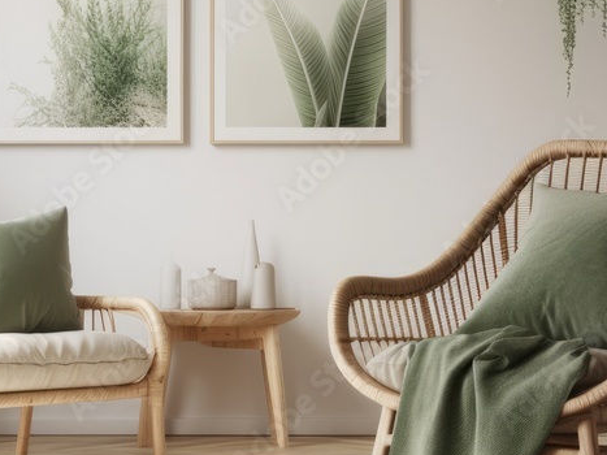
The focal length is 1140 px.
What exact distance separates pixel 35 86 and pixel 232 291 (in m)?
1.11

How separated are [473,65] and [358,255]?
0.86 m

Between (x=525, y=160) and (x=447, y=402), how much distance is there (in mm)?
1001

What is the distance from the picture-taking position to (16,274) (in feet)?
11.4

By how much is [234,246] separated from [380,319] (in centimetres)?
128

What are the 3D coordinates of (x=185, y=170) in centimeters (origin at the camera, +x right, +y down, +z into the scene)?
(-45, -22, 435)

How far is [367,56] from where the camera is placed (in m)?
4.39

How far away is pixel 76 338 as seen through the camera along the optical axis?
330cm

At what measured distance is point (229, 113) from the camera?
4359 mm

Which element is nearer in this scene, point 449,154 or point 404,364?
point 404,364

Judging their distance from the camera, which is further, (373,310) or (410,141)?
(410,141)

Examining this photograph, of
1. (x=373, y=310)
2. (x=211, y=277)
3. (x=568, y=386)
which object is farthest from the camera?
(x=211, y=277)

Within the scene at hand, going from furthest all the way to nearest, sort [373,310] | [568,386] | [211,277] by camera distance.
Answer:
[211,277] > [373,310] > [568,386]

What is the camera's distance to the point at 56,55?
4.30 m

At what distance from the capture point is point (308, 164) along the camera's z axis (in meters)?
4.39

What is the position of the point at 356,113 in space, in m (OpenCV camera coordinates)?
(0.20, -0.44, 4.39)

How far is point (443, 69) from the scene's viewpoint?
444 centimetres

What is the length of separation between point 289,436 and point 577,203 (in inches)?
65.3

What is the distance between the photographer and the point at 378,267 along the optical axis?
4.42 m

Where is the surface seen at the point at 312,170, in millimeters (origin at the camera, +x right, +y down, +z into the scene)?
(34, -218, 4392)

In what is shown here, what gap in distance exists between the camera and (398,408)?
9.15 feet

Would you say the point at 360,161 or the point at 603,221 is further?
the point at 360,161

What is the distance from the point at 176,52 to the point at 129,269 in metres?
0.85
